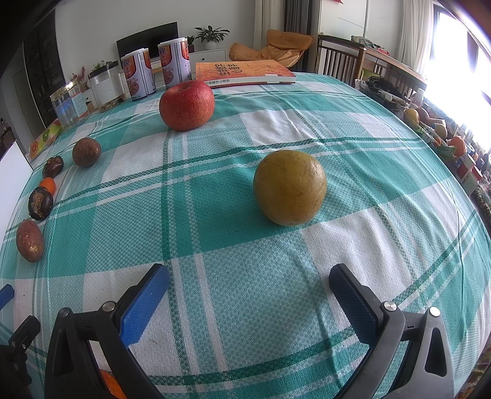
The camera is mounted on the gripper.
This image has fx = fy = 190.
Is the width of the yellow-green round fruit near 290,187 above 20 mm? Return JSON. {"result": true}
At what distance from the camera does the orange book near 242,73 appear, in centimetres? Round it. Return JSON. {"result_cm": 30}
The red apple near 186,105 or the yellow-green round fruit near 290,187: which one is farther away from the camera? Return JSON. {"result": "red apple"}
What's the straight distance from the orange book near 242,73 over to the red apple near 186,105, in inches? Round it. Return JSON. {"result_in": 8}
